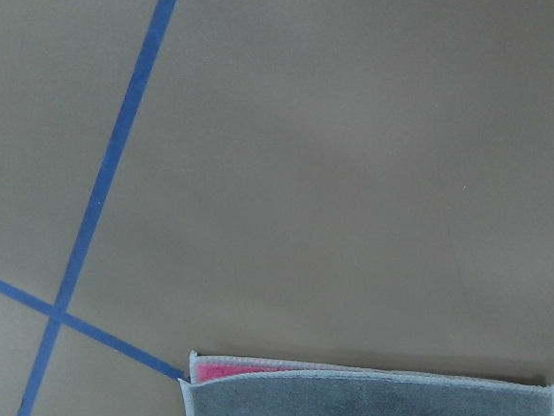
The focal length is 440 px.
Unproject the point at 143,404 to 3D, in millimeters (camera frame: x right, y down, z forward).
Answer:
(-101, 148, 335)

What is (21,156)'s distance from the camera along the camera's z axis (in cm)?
29.0

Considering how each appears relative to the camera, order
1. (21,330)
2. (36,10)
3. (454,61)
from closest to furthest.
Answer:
(454,61), (36,10), (21,330)

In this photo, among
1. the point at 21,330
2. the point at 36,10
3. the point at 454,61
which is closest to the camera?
the point at 454,61

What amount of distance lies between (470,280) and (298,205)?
116mm

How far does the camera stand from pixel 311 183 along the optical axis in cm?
26.9

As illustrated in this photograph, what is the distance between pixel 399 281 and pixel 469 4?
164mm

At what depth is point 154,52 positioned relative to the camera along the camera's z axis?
25.9 cm

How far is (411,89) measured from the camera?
246 millimetres

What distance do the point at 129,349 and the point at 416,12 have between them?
0.951 feet

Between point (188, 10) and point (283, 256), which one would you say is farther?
point (283, 256)

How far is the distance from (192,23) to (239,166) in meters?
0.087

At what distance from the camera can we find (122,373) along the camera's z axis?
1.079ft

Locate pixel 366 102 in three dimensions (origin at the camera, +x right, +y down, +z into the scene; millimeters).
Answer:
(51, -60, 251)

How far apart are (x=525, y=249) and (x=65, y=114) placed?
0.295 meters

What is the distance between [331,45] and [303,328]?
0.593 ft

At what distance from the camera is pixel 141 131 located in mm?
274

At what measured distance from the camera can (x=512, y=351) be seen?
282mm

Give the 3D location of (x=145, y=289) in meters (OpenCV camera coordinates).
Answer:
(-0.091, 0.056, 0.305)

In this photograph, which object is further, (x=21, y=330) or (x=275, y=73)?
(x=21, y=330)

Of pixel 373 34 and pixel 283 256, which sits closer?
pixel 373 34

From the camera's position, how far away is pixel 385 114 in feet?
0.825

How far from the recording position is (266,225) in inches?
11.04
